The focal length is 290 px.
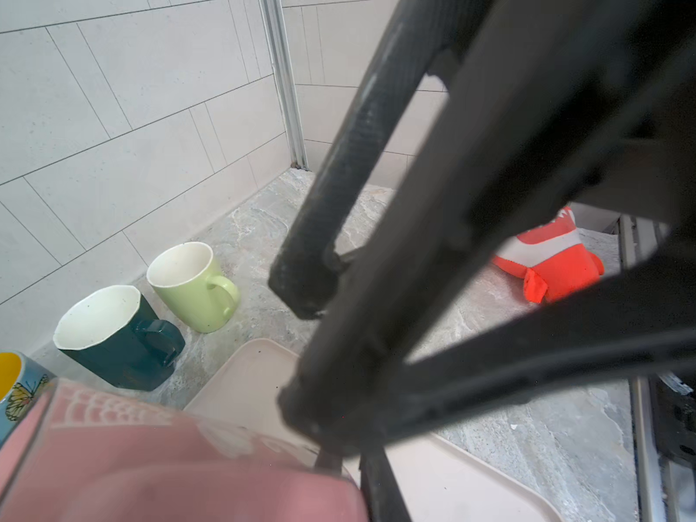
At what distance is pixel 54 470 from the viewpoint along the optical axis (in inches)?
2.13

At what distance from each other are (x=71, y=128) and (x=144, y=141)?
0.098m

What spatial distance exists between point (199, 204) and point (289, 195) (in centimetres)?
19.4

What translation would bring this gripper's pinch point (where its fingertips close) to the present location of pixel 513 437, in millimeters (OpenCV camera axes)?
(172, 115, 202)

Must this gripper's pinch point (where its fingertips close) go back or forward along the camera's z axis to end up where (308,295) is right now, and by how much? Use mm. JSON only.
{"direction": "back", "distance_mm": 19}

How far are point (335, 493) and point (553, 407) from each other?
1.145ft

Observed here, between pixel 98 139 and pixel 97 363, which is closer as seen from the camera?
pixel 97 363

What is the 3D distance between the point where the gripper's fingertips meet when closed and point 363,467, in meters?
0.016

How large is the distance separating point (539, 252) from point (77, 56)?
0.683m

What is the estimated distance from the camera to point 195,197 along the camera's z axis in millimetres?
619

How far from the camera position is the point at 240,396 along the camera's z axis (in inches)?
13.64

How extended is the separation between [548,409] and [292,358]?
0.301m

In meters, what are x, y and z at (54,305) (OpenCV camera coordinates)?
(-0.467, 0.066, 0.454)

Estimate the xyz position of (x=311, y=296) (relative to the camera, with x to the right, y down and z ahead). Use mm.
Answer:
(-9, 8, 73)

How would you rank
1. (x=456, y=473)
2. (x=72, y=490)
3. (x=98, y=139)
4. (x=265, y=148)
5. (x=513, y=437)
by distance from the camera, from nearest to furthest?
(x=72, y=490) < (x=456, y=473) < (x=513, y=437) < (x=98, y=139) < (x=265, y=148)

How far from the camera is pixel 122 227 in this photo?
0.516 m

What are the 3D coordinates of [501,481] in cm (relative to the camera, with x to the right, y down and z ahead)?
(14.4, 19.3, 26.3)

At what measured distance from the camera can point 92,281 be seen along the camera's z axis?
49.2 cm

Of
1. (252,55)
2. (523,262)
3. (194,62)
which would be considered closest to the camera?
(523,262)

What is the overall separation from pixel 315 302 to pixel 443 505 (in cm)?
28.6

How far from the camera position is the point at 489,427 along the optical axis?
301 mm

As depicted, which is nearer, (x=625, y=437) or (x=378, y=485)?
(x=378, y=485)

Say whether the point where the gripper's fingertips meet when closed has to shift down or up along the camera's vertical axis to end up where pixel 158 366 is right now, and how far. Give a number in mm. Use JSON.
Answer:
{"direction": "down", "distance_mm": 65}

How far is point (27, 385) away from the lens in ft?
0.857

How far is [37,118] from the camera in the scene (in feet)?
1.308

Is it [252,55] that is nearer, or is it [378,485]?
[378,485]

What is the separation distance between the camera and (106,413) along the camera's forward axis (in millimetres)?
70
